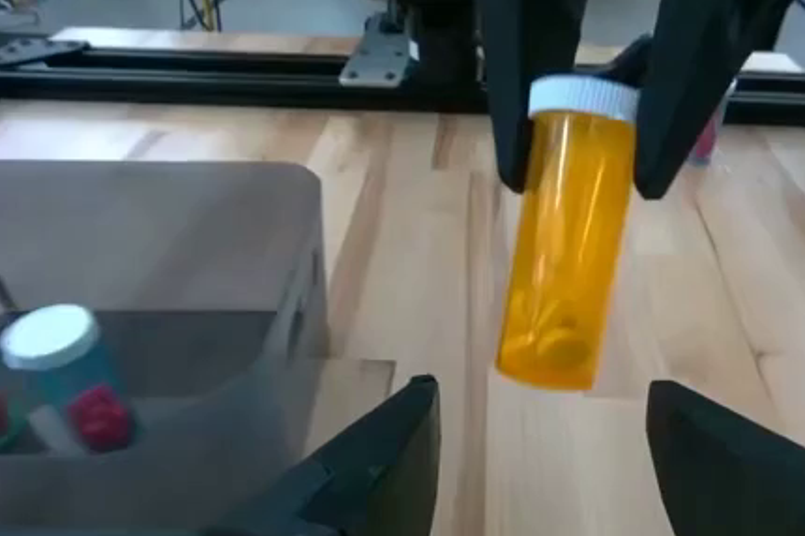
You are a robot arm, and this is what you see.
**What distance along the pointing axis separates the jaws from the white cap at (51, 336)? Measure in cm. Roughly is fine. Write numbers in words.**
Nine centimetres

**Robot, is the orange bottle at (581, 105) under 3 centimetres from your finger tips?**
No

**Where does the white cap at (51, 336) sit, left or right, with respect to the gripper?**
Left

